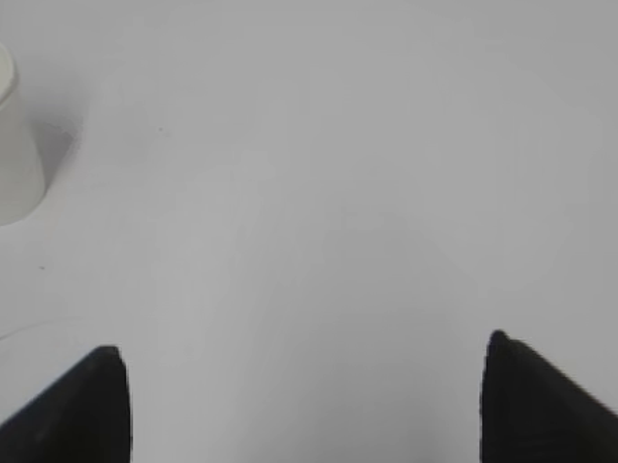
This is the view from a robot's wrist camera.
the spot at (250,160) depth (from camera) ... 43.5 cm
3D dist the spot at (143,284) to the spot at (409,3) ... 31.6 cm
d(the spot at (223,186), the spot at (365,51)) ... 16.3 cm
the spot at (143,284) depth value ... 37.6 cm
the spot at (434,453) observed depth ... 32.3 cm
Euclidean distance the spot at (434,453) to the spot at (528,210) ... 16.8 cm
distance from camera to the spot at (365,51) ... 50.4 cm
